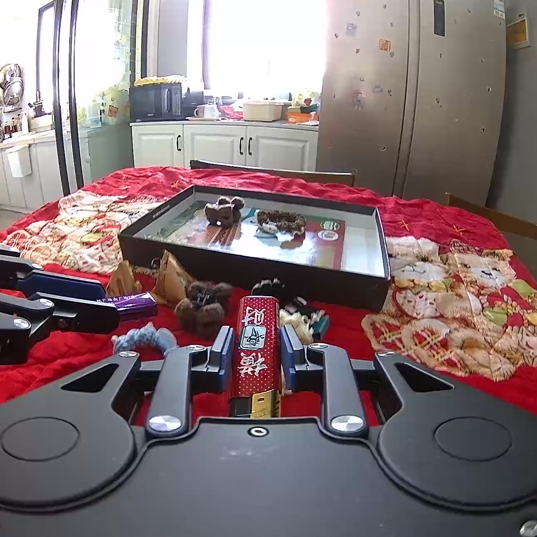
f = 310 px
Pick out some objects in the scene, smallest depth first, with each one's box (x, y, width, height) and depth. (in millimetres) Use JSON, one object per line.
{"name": "blue scrunchie", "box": [112, 323, 65, 32], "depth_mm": 245}
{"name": "brown fuzzy hair tie", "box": [175, 281, 57, 58], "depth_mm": 264}
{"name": "brown paper packet", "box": [105, 260, 38, 37], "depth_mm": 282}
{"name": "brown paper packet", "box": [151, 251, 45, 55], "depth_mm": 298}
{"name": "black rectangular tray", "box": [119, 185, 271, 126], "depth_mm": 298}
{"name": "brown fuzzy hair tie", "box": [205, 196, 40, 31], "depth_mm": 452}
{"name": "brown fuzzy hair tie", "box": [256, 210, 50, 25], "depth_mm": 473}
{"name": "wooden chair", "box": [190, 160, 165, 27], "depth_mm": 728}
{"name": "white cabinet", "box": [245, 125, 72, 46], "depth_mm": 1825}
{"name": "black microwave", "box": [130, 83, 55, 39], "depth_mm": 1877}
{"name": "white cabinet", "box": [184, 124, 63, 43], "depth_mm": 1896}
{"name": "white cabinet", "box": [132, 125, 53, 42], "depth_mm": 2029}
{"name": "white cabinet", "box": [30, 141, 33, 62], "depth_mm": 2145}

